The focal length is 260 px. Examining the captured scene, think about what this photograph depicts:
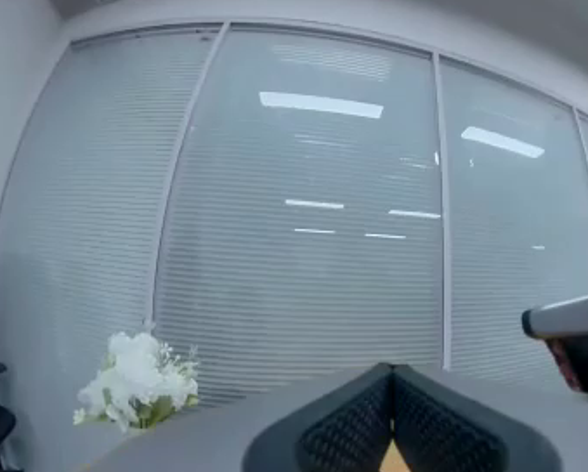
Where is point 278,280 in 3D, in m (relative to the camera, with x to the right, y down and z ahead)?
(-0.059, 0.158, 0.959)

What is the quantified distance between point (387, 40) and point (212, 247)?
1.302 metres

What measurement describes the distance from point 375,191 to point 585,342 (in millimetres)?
920

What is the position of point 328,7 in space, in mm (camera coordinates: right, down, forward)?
(101, -1270, 1204)

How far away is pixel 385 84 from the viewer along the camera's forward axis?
1094 millimetres

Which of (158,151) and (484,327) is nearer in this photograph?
(484,327)

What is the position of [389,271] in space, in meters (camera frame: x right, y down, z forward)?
(0.351, 0.136, 0.928)

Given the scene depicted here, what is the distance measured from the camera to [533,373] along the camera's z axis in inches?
30.07

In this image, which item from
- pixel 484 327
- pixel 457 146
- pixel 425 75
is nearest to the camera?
pixel 484 327

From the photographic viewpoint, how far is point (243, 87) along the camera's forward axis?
1.130 m

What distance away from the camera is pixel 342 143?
1.043 m

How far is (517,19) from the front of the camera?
1180 millimetres

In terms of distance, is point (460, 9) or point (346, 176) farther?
point (460, 9)

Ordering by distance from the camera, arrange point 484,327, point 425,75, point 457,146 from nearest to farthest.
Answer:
1. point 484,327
2. point 457,146
3. point 425,75

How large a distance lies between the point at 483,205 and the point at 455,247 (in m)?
0.256

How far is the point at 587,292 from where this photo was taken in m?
0.794

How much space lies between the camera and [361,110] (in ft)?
3.506

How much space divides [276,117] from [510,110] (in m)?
1.252

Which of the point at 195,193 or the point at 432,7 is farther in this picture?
the point at 432,7

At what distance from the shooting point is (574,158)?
94.0 cm

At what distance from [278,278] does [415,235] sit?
0.550m

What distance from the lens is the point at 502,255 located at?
88.7 centimetres

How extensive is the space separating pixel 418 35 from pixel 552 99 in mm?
990
